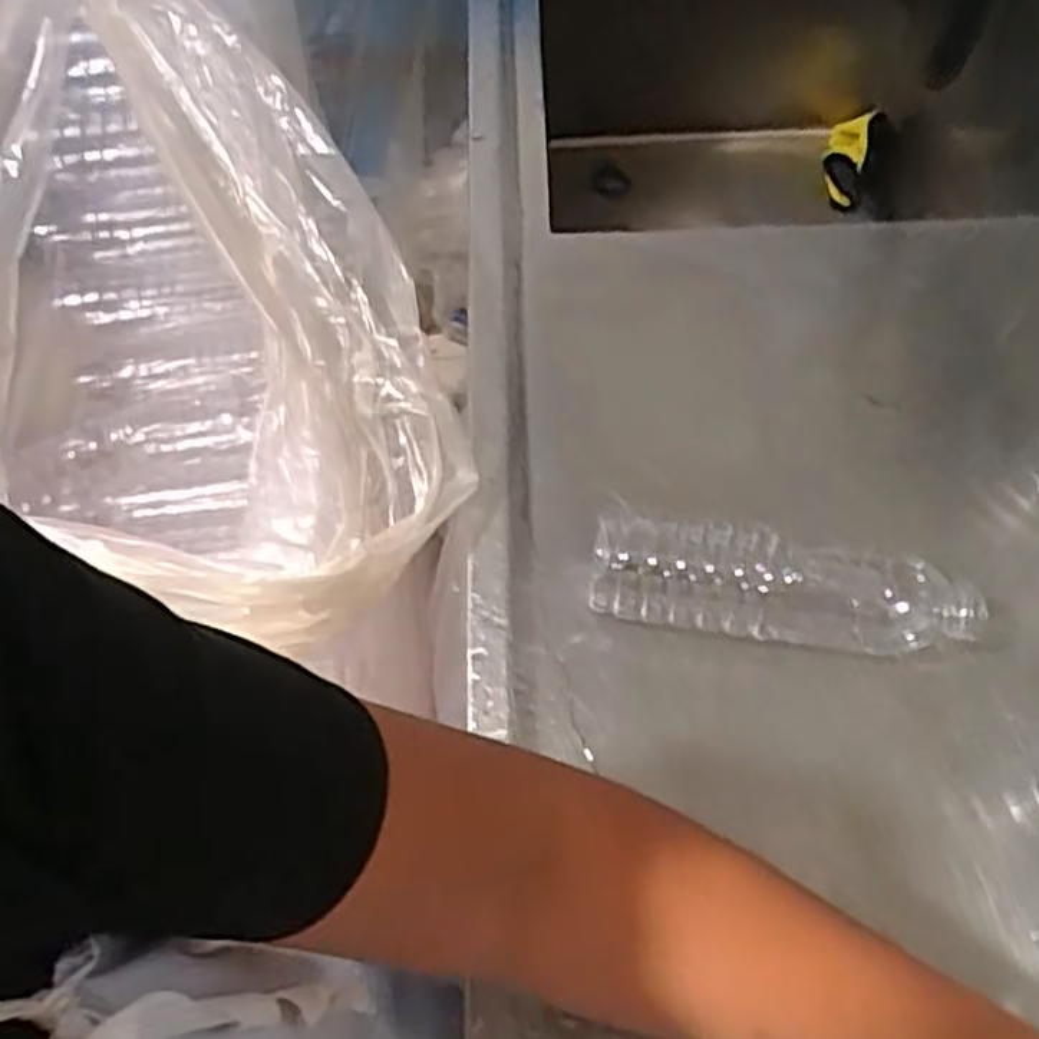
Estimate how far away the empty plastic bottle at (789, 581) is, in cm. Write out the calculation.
Endpoints: (591, 560), (986, 622)
Real size ≈ 22.0 cm
Size in the image = sqrt((986 - 591)^2 + (622 - 560)^2) = 400 px
Focal length ≈ 980 px
Distance = focal length * real size / size in the image = 980 * 22.0 / 400 = 53.9 cm
